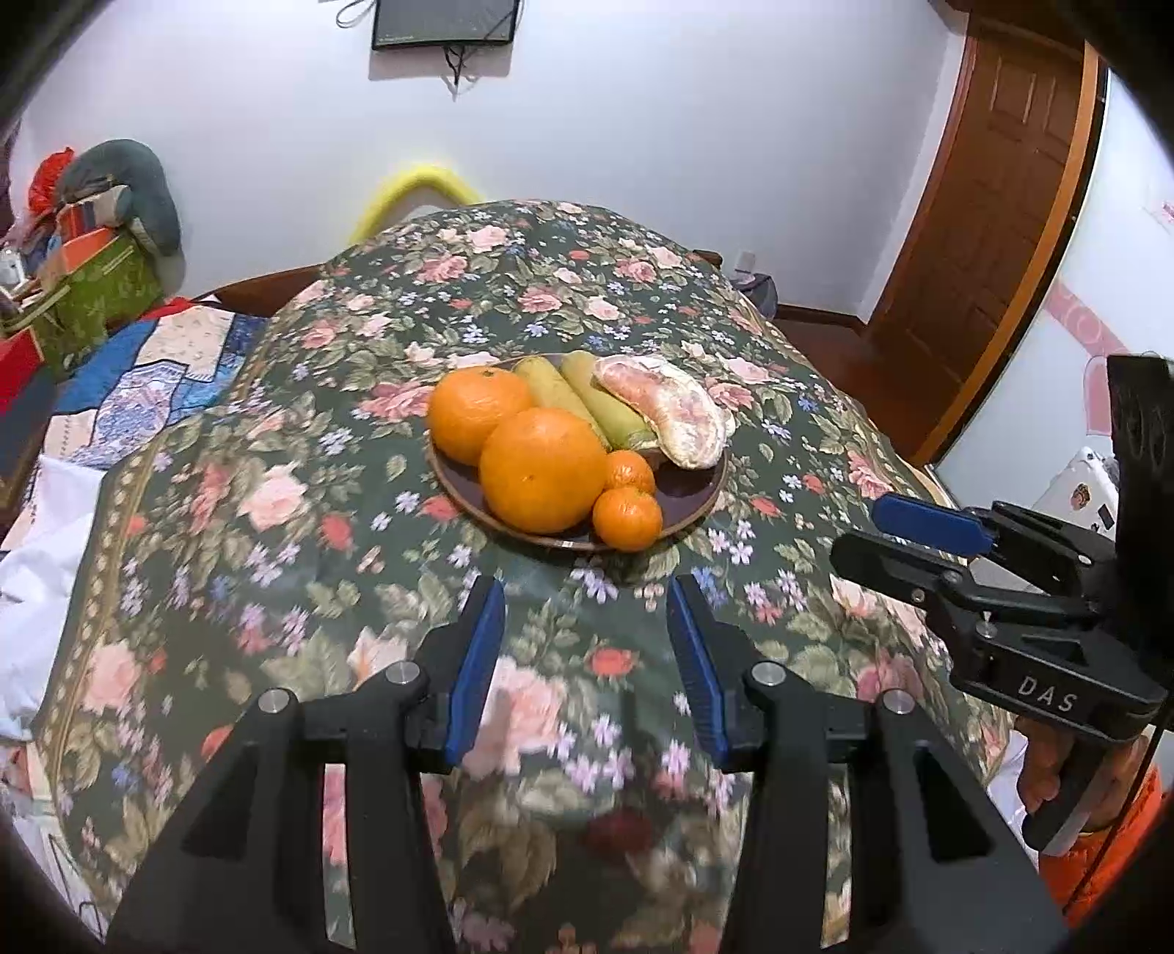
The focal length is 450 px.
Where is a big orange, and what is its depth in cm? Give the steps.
Position in the image: (544, 459)
Edges: (479, 464), (604, 476)
Apparent size = √((604 - 479)² + (476 - 464)²) = 126 px
Actual size ≈ 6.1 cm
Distance = focal length × actual size / apparent size = 450 × 6.1 / 126 = 21.8 cm
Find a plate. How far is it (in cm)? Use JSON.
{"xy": [687, 494], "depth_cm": 27.0}
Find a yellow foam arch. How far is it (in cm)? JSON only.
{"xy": [422, 177], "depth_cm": 108.1}
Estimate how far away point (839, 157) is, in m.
1.306
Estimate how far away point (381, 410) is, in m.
0.299
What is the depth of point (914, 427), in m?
1.549
